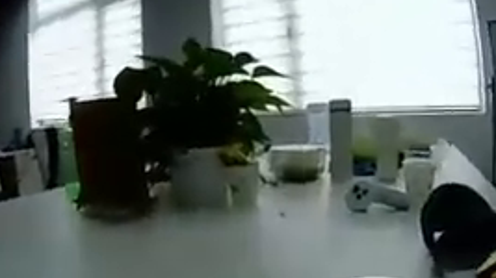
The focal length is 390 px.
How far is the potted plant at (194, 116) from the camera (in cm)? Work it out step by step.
True span ~ 35.3 cm
Endpoints: (122, 72), (253, 152)
Apparent span = sqrt((253 - 122)**2 + (152 - 72)**2) = 153 px
Distance = focal length * true span / apparent span = 390 * 35.3 / 153 = 90.0 cm
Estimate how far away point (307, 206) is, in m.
0.792
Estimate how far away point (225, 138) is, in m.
0.851
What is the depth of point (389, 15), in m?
2.030
